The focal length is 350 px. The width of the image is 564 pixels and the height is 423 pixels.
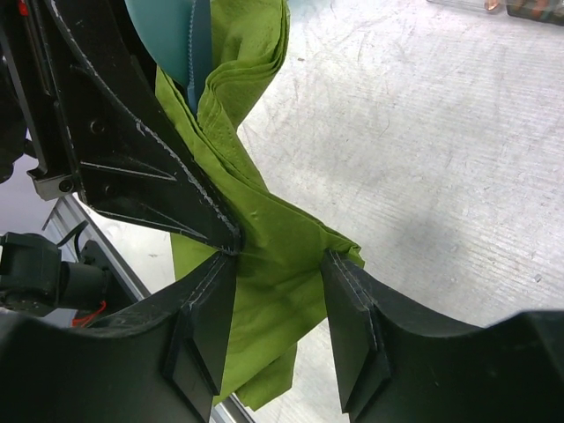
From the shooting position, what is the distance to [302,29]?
42.9 centimetres

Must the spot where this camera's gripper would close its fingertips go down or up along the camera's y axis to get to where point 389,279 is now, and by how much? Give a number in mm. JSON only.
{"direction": "down", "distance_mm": 37}

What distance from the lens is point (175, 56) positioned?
0.375 feet

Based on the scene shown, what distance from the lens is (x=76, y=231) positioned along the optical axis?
1.670ft

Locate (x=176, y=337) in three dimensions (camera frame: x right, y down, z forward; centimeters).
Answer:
(-2.1, 2.6, 7.0)

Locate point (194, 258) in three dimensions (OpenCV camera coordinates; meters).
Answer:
(-0.039, 0.022, 0.159)

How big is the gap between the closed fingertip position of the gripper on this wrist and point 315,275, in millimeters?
21

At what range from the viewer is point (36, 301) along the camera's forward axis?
1.323 ft

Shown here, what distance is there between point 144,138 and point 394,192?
0.734 feet

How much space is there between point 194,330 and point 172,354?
1.5 centimetres

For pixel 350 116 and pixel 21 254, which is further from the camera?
pixel 21 254

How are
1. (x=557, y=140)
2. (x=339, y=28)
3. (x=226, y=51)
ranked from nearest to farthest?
(x=226, y=51) < (x=557, y=140) < (x=339, y=28)

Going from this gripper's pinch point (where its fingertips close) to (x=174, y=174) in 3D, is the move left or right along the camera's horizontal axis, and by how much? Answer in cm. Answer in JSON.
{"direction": "left", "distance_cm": 3.9}

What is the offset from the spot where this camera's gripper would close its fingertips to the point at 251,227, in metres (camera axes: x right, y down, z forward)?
(-0.008, -0.012, -0.018)

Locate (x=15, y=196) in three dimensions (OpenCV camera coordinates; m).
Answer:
(-0.494, -0.025, 0.640)

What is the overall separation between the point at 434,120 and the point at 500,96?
5.0 centimetres

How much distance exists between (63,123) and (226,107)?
0.246 feet

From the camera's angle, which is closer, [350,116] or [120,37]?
[120,37]

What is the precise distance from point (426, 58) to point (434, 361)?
33.6 centimetres

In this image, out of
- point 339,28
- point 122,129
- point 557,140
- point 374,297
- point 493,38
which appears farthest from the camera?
point 339,28

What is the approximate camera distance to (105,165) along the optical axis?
150 mm

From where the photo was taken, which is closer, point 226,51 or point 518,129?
point 226,51

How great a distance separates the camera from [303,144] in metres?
0.373

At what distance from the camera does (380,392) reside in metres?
0.071

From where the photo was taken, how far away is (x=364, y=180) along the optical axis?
31.9cm

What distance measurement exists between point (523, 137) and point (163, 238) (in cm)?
40.8

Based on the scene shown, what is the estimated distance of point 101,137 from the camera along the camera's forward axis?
0.490 ft
